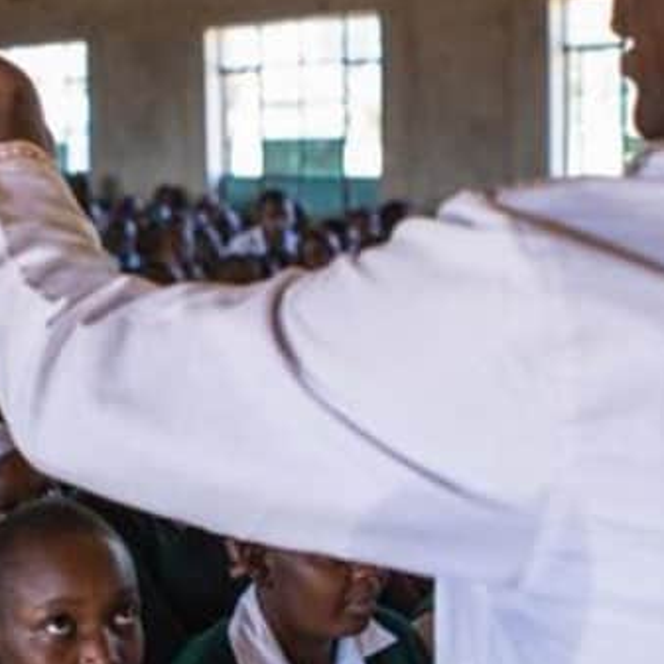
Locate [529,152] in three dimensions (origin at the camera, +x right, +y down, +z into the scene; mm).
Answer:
(1100, -1004, 8248)

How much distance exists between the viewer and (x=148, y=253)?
6.15m

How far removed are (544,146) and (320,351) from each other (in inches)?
300

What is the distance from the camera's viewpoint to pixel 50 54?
11798mm

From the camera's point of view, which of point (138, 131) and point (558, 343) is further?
point (138, 131)

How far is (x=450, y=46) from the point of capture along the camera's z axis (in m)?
8.64

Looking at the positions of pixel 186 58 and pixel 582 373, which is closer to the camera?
pixel 582 373

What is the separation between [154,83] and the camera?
10.6 metres

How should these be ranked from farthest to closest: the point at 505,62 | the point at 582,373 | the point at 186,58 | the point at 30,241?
the point at 186,58
the point at 505,62
the point at 30,241
the point at 582,373

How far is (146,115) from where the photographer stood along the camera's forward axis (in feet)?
35.1

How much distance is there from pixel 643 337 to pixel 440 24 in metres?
8.22

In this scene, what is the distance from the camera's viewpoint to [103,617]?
1986 millimetres

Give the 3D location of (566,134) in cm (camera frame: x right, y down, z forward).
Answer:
(130, -110, 821)

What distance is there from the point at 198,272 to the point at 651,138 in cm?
489

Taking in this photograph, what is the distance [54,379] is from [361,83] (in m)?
8.77

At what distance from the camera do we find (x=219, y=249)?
274 inches

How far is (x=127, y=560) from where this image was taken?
6.77ft

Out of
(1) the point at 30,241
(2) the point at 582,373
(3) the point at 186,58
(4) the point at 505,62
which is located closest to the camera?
(2) the point at 582,373

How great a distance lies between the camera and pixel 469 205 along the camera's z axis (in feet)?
2.34

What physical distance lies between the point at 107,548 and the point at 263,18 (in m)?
8.01

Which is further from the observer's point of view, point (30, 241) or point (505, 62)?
point (505, 62)

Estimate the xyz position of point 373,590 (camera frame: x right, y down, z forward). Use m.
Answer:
(0.06, 0.40, 2.30)

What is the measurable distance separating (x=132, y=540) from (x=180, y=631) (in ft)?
0.90
